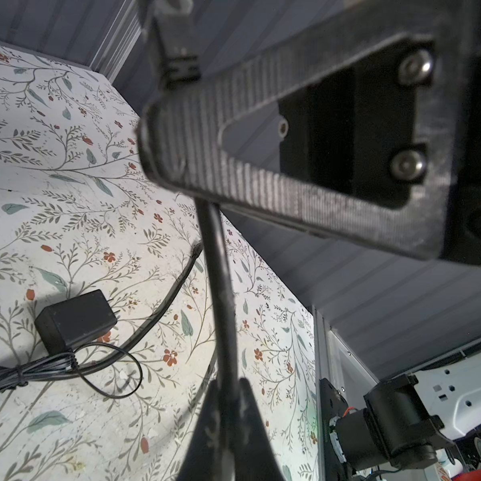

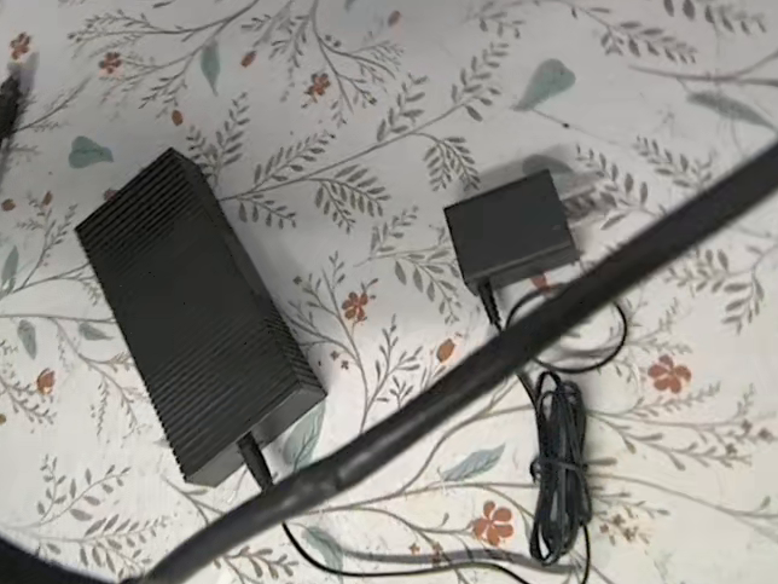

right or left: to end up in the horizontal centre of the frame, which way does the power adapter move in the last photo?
right
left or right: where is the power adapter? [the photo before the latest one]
left
